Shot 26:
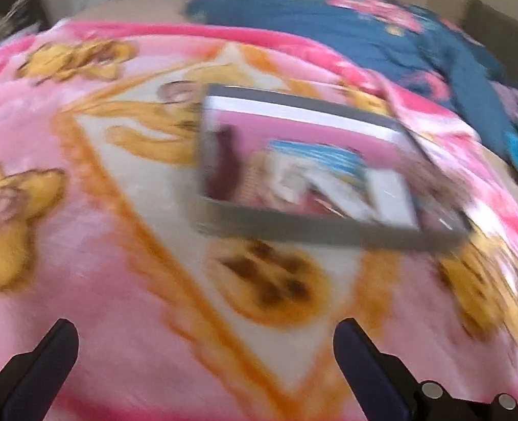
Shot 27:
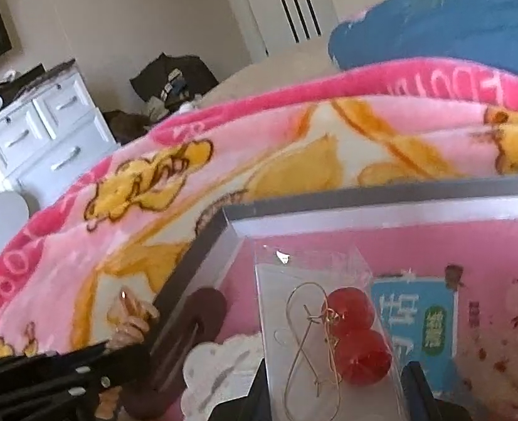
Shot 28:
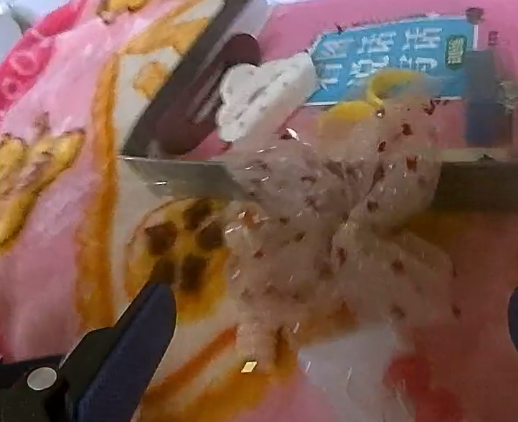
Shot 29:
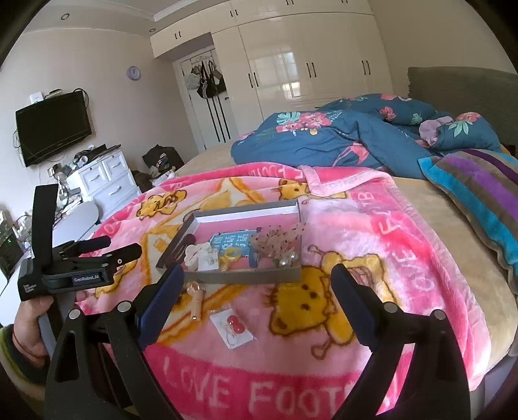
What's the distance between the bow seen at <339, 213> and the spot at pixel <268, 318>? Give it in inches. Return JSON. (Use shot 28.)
{"value_in": 2.0}
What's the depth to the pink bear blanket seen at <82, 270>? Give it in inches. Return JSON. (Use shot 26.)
{"value_in": 7.7}
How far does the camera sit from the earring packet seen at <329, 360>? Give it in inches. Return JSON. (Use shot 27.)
{"value_in": 4.5}
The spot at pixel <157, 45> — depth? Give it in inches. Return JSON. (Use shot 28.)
{"value_in": 17.5}
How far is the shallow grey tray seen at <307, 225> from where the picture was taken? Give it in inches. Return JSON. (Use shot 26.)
{"value_in": 9.9}
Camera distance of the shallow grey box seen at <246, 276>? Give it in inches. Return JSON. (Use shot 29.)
{"value_in": 13.3}
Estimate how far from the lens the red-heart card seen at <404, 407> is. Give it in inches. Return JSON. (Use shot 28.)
{"value_in": 5.2}
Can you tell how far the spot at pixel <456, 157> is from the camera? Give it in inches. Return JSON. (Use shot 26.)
{"value_in": 20.1}
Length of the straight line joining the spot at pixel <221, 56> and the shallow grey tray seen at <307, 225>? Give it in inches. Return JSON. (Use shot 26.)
{"value_in": 17.3}
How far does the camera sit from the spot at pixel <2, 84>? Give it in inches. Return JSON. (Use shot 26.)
{"value_in": 13.2}
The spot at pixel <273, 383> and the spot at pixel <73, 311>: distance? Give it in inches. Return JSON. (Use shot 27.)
{"value_in": 13.6}
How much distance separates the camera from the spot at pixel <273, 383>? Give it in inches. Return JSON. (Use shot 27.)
{"value_in": 4.5}
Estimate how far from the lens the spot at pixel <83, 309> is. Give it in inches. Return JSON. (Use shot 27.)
{"value_in": 14.8}
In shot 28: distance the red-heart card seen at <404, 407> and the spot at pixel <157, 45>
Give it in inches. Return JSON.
{"value_in": 16.7}
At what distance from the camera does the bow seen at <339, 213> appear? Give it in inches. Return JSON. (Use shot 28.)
{"value_in": 6.6}
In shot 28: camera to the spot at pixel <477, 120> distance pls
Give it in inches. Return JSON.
{"value_in": 7.4}
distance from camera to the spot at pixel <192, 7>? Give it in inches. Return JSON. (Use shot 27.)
{"value_in": 105.2}
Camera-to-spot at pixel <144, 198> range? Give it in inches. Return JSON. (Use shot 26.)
{"value_in": 10.4}
